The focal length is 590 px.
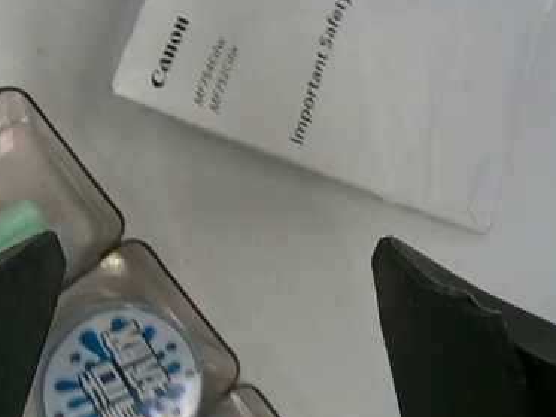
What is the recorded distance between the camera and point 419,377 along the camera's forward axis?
0.116 m

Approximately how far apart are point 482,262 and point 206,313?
0.180 m

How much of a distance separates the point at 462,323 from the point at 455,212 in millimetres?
286

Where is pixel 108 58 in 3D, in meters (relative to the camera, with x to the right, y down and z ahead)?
(-0.089, -0.078, 0.297)

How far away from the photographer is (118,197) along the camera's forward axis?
0.295 meters

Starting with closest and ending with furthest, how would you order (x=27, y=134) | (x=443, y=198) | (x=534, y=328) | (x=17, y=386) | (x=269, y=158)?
(x=534, y=328)
(x=17, y=386)
(x=27, y=134)
(x=269, y=158)
(x=443, y=198)

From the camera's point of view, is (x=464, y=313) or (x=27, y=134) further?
(x=27, y=134)

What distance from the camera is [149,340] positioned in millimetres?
225

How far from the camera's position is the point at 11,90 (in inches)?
10.95

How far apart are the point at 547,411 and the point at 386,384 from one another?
0.287m

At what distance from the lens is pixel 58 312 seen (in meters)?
0.226

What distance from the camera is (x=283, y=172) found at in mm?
330

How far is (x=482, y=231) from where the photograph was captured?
1.236 ft

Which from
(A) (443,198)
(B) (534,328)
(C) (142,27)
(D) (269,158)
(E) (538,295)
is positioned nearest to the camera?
(B) (534,328)

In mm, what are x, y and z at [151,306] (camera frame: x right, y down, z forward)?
(-50, 38, 227)

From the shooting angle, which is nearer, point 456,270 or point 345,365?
point 345,365

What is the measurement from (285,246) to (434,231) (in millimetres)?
99

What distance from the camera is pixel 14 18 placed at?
0.923ft

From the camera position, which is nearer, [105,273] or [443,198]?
[105,273]

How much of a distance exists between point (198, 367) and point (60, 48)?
6.89 inches

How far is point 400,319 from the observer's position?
13.0cm

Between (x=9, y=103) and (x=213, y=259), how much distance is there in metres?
0.130

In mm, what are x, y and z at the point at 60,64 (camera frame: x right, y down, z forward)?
(-111, -73, 288)
